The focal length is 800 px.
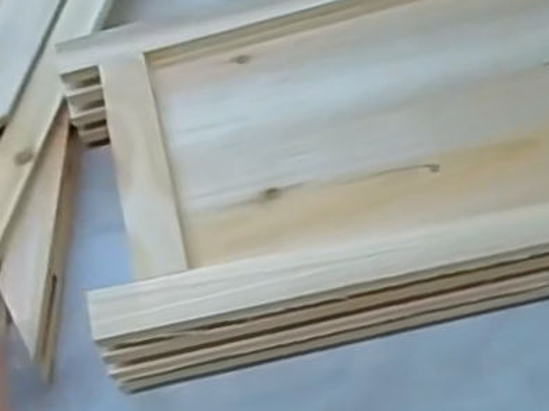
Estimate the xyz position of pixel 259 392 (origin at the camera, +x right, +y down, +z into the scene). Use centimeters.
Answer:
(-0.7, 10.4, 44.6)

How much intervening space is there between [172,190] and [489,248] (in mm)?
175

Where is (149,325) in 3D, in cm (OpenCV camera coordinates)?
(-6.0, 5.9, 40.4)

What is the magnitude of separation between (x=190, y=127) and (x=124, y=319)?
0.13 m

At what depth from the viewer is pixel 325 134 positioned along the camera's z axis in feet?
1.55

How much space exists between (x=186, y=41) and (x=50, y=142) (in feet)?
0.35

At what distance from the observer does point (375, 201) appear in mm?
435

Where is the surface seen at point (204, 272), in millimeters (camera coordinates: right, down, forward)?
(-35, 34, 415)

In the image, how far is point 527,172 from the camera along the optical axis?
0.44 m

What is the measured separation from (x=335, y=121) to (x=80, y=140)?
0.17m

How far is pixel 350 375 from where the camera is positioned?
0.45 meters

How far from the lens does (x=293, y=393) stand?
445 mm

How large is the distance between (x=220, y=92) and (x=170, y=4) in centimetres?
15.5

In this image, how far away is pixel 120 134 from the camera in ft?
1.53

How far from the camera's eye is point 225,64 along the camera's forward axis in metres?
0.51

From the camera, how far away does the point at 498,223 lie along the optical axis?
423 millimetres

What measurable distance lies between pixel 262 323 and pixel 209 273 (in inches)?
1.47

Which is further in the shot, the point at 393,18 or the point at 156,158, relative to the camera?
the point at 393,18

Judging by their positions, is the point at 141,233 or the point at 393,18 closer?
the point at 141,233

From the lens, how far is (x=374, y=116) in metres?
0.48
